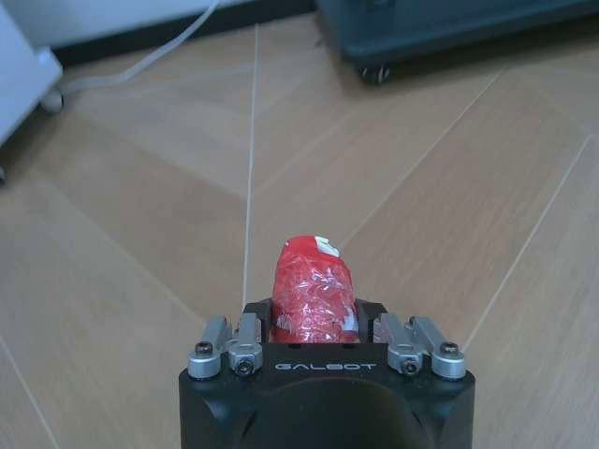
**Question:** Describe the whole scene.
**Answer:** A black and silver gripper marked GALBOT holds a shiny, red, plastic-wrapped item above a tan wood-look floor with pale seam lines. In the background there is a white cable near the wall, part of a white object at the left edge, and a dark item on a caster at the top right.

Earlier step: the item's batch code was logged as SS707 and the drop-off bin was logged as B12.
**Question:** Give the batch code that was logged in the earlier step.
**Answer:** The logged batch code was SS707.

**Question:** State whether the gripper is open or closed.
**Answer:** The gripper is closed around an object, with its jaws held apart by it.

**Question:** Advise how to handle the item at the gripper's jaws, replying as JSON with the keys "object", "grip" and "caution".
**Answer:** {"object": "red plastic-wrapped item", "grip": "gentle, steady pressure from both sides", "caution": "avoid squeezing hard, as the wrapping could tear or slip"}

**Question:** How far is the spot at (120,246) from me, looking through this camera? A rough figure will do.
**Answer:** Approx. 17 inches

